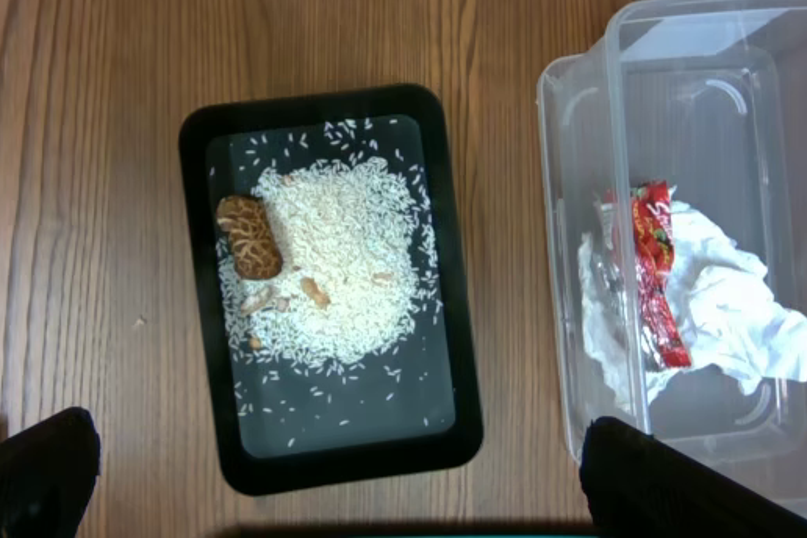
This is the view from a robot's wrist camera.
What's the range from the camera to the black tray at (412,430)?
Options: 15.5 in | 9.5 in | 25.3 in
15.5 in
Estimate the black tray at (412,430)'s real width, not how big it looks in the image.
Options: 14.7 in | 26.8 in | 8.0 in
8.0 in
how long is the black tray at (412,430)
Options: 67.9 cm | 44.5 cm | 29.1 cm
29.1 cm
